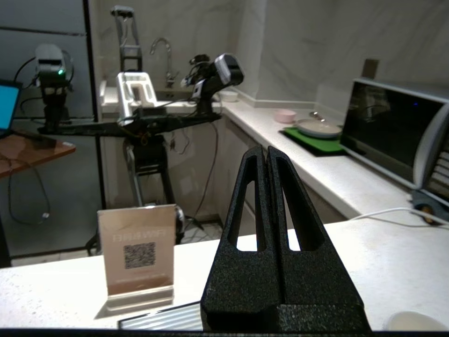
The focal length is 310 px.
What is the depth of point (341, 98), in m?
1.658
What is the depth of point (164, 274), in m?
0.477
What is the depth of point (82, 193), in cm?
176.8
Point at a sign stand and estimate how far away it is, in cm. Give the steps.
Location: (138, 255)
Opposite edges: (104, 262), (173, 257)
Apparent span = sqrt((173 - 104)^2 + (262 - 257)^2) = 69 px
Real span ≈ 9.8 cm
Distance from the camera = focal length * real span / apparent span = 310 * 9.8 / 69 = 44.0 cm
